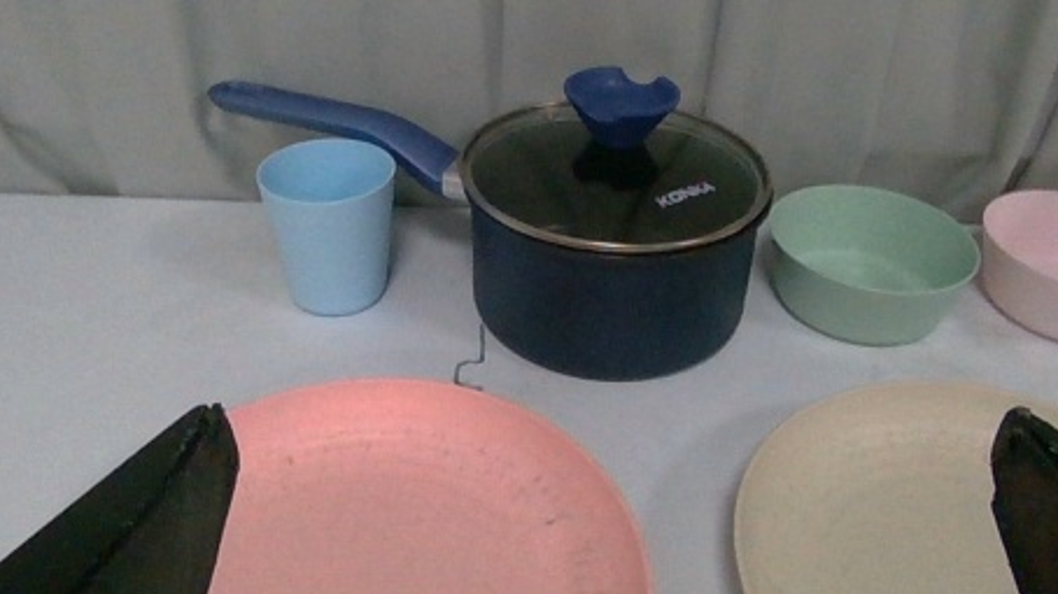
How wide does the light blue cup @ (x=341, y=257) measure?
Approximately 0.064m.
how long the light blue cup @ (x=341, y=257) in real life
I make the light blue cup @ (x=341, y=257) about 0.101m.
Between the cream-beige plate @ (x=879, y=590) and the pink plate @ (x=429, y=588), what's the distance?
Around 0.184m, point to point.
